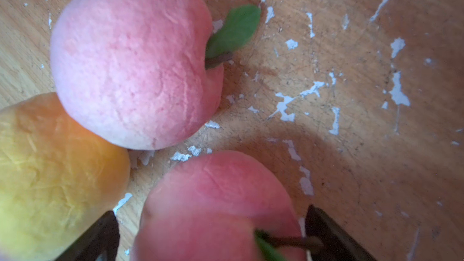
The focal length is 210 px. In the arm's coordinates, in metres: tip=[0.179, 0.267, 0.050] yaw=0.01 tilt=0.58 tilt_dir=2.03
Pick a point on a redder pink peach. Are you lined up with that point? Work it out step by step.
Redder pink peach: at (218, 220)
Where the gripper would land: (214, 221)
Error right in the image ≈ 0.008 m
Error up in the image ≈ 0.013 m
Image right, in the arm's axes = (cos(yaw), sin(yaw)) = (cos(0.01), sin(0.01)) = (1.000, 0.010)
Image up, in the arm's axes = (-sin(yaw), cos(yaw)) = (-0.010, 1.000)
Move = error right × image right + error up × image up = 0.008 × (1.000, 0.010) + 0.013 × (-0.010, 1.000) = (0.008, 0.013) m
Goal = tip + move = (0.179, 0.267) + (0.008, 0.013) = (0.187, 0.280) m
Distance to move = √(0.008² + 0.013²) = 0.015 m
Lined up (within 0.02 m)? 0.015 < 0.02, so yes
